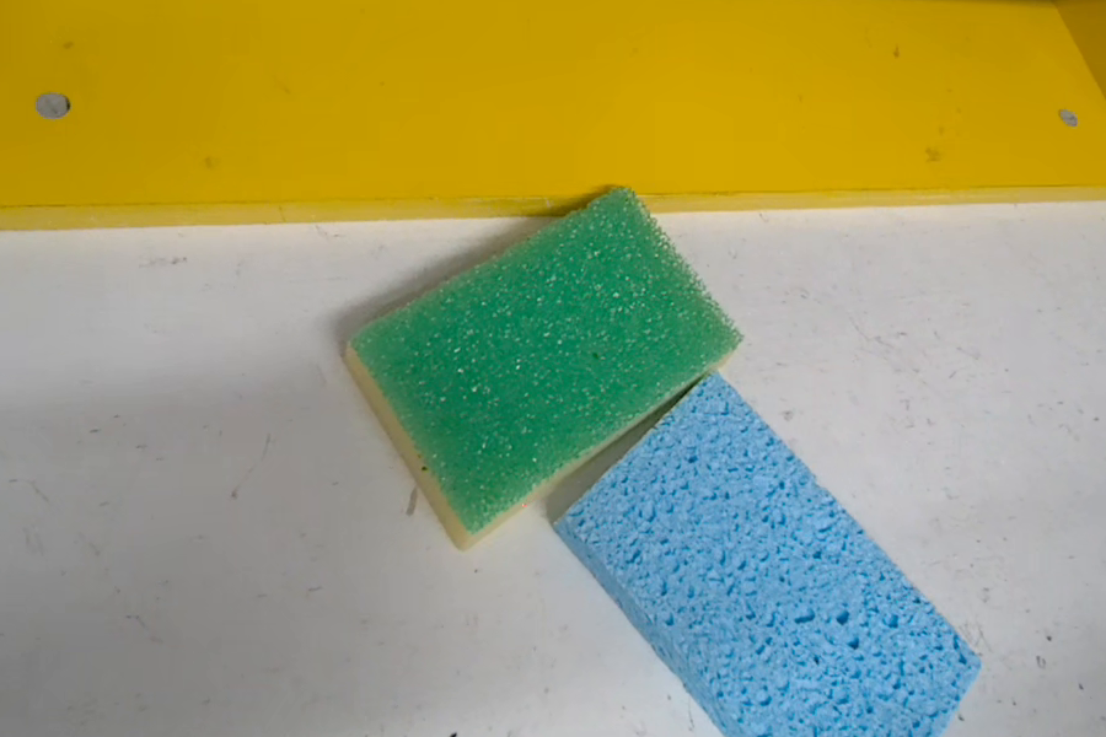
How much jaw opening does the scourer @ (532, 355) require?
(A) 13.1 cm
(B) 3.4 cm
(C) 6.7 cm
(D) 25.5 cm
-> C
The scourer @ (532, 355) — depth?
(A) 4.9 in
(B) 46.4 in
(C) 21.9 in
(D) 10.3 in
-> D
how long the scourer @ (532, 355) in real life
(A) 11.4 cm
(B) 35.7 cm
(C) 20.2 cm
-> A
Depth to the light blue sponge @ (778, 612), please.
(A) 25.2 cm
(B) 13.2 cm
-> A
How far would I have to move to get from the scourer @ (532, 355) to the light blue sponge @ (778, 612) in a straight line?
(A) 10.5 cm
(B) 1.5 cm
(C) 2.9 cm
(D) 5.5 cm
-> A
